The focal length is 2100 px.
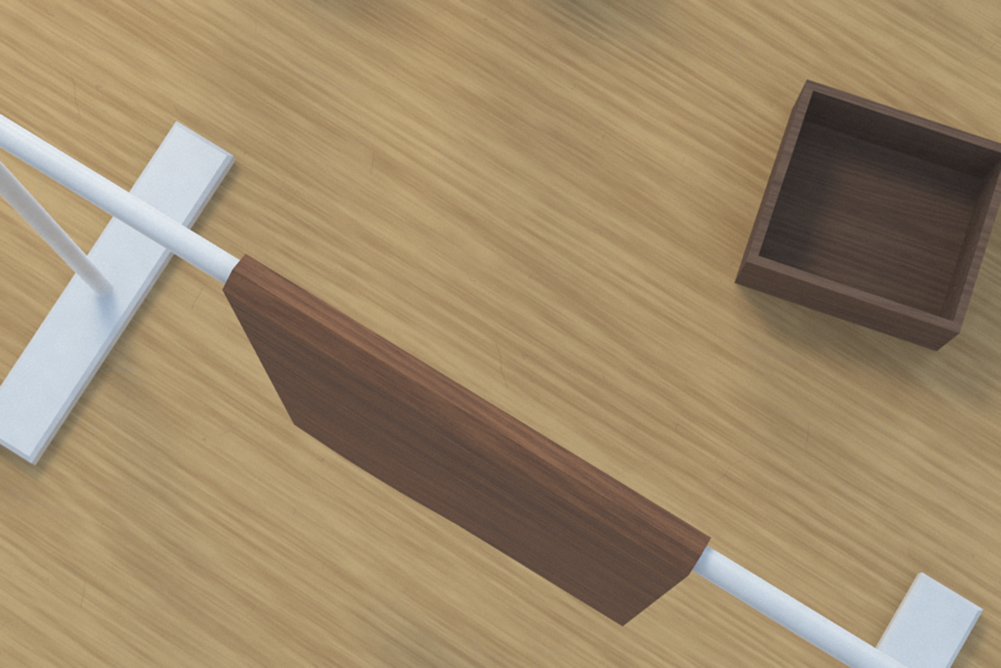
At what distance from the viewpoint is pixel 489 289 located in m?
0.926

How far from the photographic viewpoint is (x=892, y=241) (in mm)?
927

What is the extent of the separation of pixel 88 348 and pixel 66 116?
0.109 metres

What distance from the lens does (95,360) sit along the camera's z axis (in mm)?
909

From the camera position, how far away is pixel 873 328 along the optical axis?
3.019 ft

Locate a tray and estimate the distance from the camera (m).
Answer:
(875, 217), 0.929 m

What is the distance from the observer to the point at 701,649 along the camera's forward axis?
899mm

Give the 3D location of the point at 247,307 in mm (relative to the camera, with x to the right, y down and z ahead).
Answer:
(-70, -7, 584)

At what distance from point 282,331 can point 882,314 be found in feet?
1.239

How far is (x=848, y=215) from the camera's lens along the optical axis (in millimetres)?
929

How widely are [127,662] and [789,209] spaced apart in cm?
34.9

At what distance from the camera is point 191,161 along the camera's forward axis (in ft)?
3.030

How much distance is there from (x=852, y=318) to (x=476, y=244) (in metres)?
0.168

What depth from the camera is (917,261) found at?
3.037 ft

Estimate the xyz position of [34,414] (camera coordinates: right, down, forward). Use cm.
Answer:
(-20.1, 3.4, 90.4)
